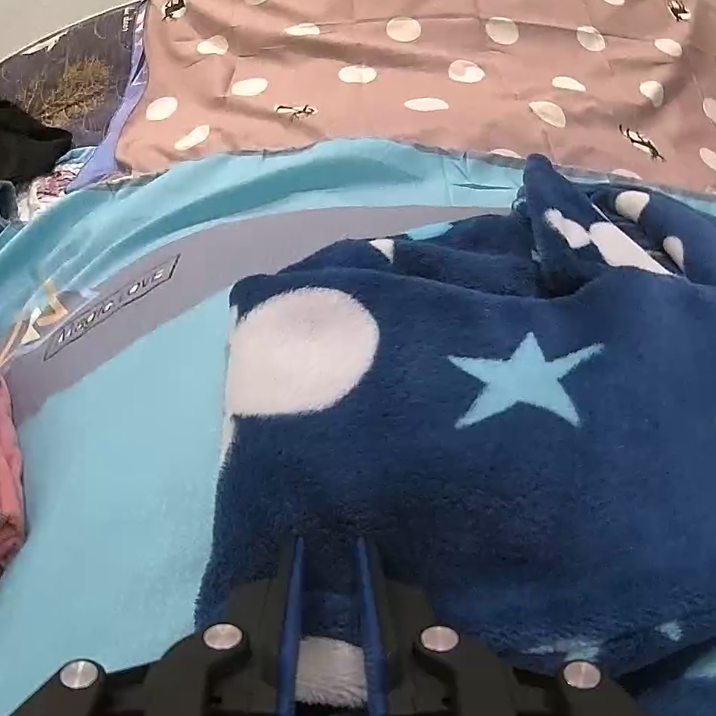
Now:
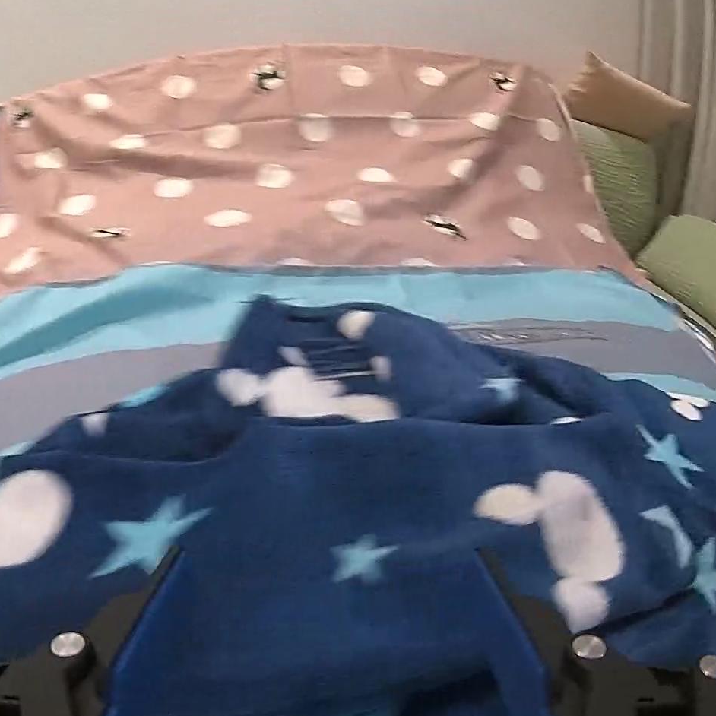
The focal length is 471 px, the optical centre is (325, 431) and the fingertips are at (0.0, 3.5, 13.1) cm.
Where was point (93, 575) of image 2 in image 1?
[461, 423]
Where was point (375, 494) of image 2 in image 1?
out of view
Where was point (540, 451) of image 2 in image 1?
out of view
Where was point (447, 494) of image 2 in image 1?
out of view
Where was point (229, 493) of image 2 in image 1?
[614, 333]
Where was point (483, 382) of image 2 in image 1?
out of view
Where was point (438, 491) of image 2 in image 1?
out of view
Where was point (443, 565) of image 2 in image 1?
out of view
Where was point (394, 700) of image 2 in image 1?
out of view
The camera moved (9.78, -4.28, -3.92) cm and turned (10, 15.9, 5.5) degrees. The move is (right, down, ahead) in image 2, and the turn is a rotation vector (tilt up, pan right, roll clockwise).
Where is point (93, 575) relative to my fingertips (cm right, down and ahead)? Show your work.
In image 1: (461, 423)
Lens distortion: too large to triangulate
Depth ≈ 17.9 cm
Right of the camera ≈ -10.1 cm
Down from the camera ≈ 6.3 cm
Offset = (right, down, depth) - fingertips = (-10.1, 6.3, 17.9) - (0.0, 3.5, 13.1) = (-10.1, 2.8, 4.8) cm
Is that point where the fingertips would close? no
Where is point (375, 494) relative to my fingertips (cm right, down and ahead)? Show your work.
In image 1: out of view, so can't triangulate
Depth ≈ 20.7 cm
Right of the camera = (x - centre x) · depth / focal length = (375 - 325) · 20.7 / 471 = 2.2 cm
Down from the camera = (y - centre y) · depth / focal length = (494 - 431) · 20.7 / 471 = 2.8 cm
Offset = (right, down, depth) - fingertips = (2.2, 2.8, 20.7) - (0.0, 3.5, 13.1) = (2.2, -0.7, 7.6) cm
Is that point where the fingertips would close? no
